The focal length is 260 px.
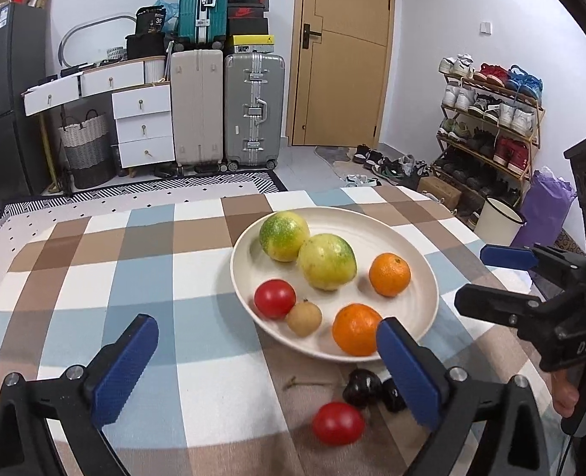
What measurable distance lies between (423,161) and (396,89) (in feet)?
3.202

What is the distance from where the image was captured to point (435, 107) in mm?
2057

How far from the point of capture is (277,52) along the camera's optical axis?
199.9 cm

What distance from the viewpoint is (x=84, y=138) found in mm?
1414

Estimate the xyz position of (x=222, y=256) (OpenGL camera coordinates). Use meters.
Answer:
(-0.095, -0.024, -0.345)

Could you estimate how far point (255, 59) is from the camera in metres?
1.491

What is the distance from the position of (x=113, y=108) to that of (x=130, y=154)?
15.58 inches

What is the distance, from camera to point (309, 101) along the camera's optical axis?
2396mm

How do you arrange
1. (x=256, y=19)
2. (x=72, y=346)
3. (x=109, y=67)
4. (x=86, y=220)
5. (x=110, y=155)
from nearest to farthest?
(x=72, y=346), (x=86, y=220), (x=109, y=67), (x=256, y=19), (x=110, y=155)

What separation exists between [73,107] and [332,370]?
247.7cm

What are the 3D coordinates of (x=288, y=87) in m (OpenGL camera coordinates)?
(-0.008, 1.465, -2.250)

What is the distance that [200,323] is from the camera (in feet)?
0.837

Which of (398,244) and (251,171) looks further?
(251,171)

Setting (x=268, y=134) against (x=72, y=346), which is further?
(x=268, y=134)

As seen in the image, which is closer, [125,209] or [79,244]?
[79,244]

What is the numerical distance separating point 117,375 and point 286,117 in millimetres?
2688

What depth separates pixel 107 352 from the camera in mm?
68

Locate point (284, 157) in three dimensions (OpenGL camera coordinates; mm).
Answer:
(-68, 741, -2346)

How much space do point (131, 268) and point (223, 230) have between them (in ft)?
0.493

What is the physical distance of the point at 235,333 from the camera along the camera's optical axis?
0.252 m

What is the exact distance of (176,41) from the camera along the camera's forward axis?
1.325 meters

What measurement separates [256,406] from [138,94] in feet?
6.451

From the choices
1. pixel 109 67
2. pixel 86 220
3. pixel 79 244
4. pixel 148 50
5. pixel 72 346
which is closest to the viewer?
pixel 72 346
